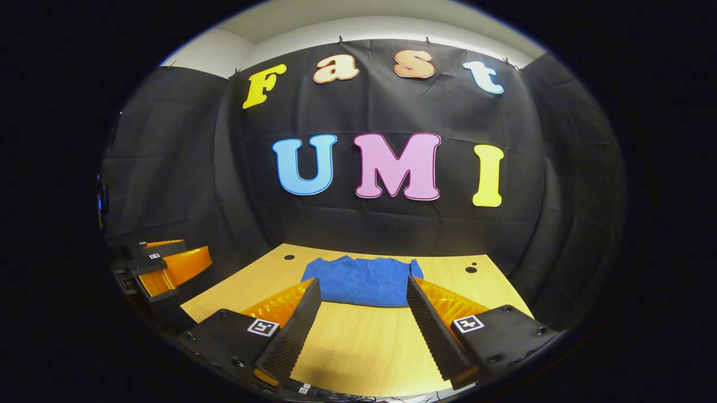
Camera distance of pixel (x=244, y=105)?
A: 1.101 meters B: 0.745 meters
B: 0.745 meters
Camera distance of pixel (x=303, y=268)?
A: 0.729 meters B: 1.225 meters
A: 0.729 meters
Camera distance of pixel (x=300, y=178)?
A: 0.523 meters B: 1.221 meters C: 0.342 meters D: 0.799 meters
D: 0.799 meters
